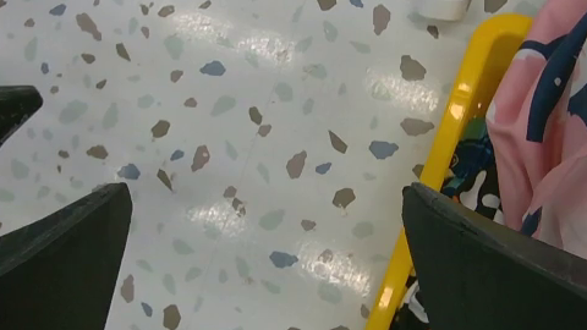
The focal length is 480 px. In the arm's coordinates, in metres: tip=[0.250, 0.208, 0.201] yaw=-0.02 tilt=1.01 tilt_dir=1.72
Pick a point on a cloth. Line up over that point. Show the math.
Cloth: pixel (569, 132)
Spot straight below the gripper: (339, 189)
Error right in the image ≈ 0.104 m
Error up in the image ≈ 0.022 m
Image right, in the arm's axes = (cos(yaw), sin(yaw)) = (cos(-0.02), sin(-0.02)) = (1.000, -0.020)
Image up, in the arm's axes = (-sin(yaw), cos(yaw)) = (0.020, 1.000)
Move = error right × image right + error up × image up = 0.104 × (1.000, -0.020) + 0.022 × (0.020, 1.000) = (0.104, 0.020) m
New position = tip + move = (0.250, 0.208) + (0.104, 0.020) = (0.354, 0.228) m
Distance to move = √(0.104² + 0.020²) = 0.106 m
Lined up to begin with (within 0.02 m)? 0.106 ≥ 0.02, so no
